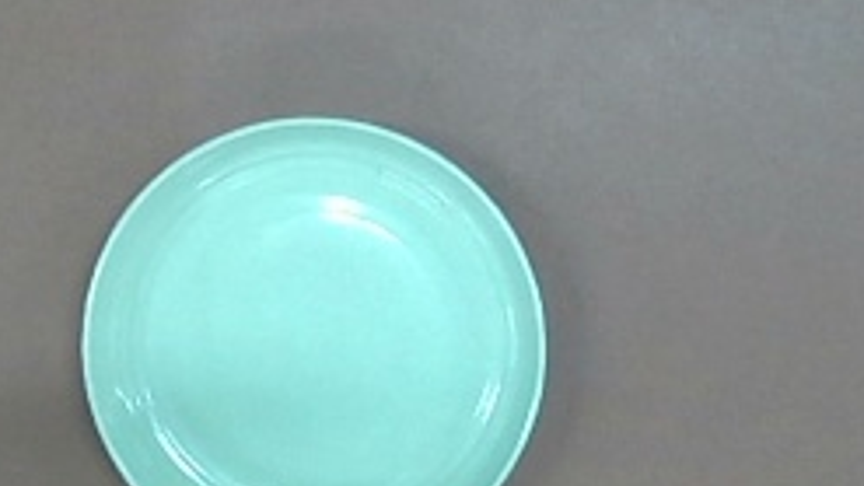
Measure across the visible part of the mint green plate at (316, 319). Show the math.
True span ~ 19.7 cm
Edge pixels: (85, 347), (543, 347)
Span in pixels = 543 - 85 = 458 px
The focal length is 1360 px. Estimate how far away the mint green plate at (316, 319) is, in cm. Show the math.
Depth = focal length * true span / span in pixels = 1360 * 19.7 / 458 = 58.5 cm
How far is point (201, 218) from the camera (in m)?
0.589
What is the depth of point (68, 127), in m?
0.590
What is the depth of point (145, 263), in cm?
58.6
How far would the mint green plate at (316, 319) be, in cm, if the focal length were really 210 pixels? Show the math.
Depth = focal length * true span / span in pixels = 210 * 19.7 / 458 = 9.0 cm
